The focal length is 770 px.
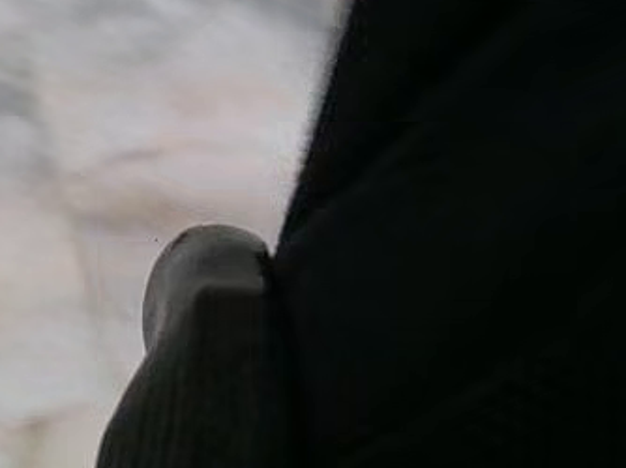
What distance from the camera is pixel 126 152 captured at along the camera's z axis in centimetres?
66.1

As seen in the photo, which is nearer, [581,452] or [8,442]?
[581,452]

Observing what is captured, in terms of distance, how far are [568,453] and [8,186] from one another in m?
0.67

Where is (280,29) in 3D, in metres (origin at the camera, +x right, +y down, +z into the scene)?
(-0.030, -0.183, 0.670)

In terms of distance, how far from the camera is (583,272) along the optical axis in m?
0.07

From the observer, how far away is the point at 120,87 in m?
0.67

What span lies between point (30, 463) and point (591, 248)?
67.0 centimetres

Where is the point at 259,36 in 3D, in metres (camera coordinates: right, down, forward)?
(-0.049, -0.176, 0.670)

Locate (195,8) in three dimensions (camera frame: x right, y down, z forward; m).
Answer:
(-0.107, -0.205, 0.675)

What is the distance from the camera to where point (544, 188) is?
0.223 feet

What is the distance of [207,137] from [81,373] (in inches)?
9.29

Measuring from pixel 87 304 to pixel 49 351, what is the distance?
0.05 metres

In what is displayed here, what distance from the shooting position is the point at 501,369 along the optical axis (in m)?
0.07

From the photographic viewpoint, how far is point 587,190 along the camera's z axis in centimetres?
6.6

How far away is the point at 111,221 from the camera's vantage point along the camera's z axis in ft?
2.16

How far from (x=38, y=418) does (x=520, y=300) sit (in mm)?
655

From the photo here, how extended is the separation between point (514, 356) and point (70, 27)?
0.69 meters

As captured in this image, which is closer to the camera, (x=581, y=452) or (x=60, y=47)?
(x=581, y=452)

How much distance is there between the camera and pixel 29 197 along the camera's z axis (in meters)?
0.66

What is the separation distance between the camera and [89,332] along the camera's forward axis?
2.142 ft
